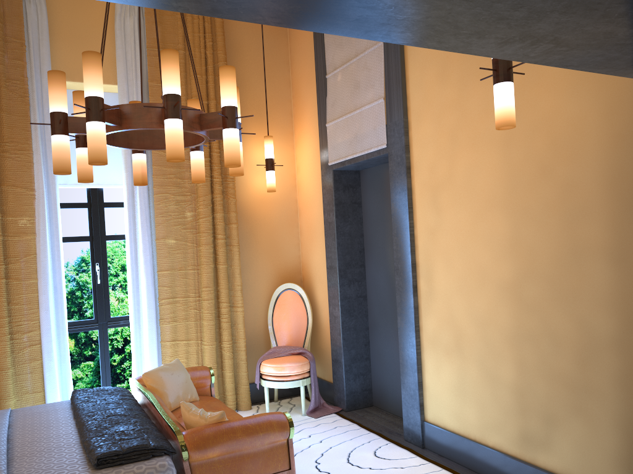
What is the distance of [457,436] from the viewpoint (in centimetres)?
361

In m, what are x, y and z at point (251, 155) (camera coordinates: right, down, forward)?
(-0.63, -0.92, 5.38)

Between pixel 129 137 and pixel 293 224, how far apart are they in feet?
8.15

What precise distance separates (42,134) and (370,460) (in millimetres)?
3589

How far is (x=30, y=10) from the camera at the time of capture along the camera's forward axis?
441 cm

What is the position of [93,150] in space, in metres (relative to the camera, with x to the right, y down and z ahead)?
(-1.05, -0.46, 2.59)

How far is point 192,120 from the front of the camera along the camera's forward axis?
2.92 metres

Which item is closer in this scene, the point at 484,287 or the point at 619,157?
the point at 619,157

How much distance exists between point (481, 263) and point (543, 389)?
2.63 ft

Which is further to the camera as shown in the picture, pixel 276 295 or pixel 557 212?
pixel 276 295

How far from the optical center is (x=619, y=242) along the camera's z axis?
257cm

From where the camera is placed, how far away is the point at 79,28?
4.67 m

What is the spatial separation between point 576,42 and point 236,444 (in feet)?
7.62

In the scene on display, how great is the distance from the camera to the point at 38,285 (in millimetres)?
4362

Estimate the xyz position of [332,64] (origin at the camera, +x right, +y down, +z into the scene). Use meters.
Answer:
(0.14, -1.61, 4.77)

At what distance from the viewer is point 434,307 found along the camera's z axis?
12.4 feet

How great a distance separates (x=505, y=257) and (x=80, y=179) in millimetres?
2518

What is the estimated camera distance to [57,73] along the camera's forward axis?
2.83 metres

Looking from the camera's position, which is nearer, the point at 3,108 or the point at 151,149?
the point at 151,149

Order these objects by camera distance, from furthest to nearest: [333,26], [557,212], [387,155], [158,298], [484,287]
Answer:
[158,298]
[387,155]
[484,287]
[557,212]
[333,26]

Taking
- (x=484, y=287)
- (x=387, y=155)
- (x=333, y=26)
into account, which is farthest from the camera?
(x=387, y=155)

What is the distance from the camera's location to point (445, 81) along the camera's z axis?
11.7 feet

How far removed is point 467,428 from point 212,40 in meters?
3.92
